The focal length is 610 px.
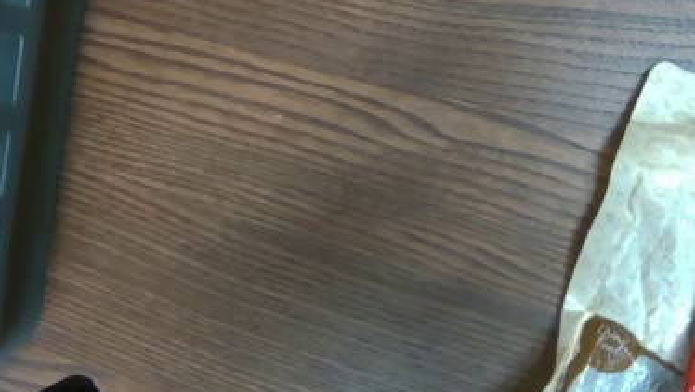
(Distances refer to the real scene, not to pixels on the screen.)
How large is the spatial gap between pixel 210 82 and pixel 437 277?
13.0cm

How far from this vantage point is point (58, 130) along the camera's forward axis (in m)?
0.286

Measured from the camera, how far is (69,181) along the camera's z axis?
296mm

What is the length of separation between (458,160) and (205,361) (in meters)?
0.148

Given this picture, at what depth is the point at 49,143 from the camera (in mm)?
279

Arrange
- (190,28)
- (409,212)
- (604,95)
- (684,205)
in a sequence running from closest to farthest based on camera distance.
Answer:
(684,205)
(604,95)
(409,212)
(190,28)

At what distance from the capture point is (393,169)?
253 mm

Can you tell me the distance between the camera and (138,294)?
0.291 metres

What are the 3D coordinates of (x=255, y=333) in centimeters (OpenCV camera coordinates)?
(-4.0, 6.2, 27.6)

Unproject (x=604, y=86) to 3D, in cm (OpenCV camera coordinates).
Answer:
(10.1, -4.3, 22.6)

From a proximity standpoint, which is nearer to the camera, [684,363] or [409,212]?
[684,363]

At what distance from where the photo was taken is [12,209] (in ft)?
0.848

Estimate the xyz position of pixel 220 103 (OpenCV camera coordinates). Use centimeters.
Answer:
(-5.5, -4.1, 27.2)

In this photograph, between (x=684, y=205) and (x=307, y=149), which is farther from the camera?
(x=307, y=149)

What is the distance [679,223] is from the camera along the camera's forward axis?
203 mm

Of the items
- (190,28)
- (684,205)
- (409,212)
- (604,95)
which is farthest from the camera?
(190,28)

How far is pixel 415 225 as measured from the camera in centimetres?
25.2

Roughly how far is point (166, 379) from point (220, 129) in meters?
0.120

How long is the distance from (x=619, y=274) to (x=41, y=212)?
24.8 centimetres

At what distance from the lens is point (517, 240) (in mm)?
240

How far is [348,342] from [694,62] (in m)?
0.181

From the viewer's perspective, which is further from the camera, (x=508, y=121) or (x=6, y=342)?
(x=6, y=342)

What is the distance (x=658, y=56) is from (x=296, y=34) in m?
0.147
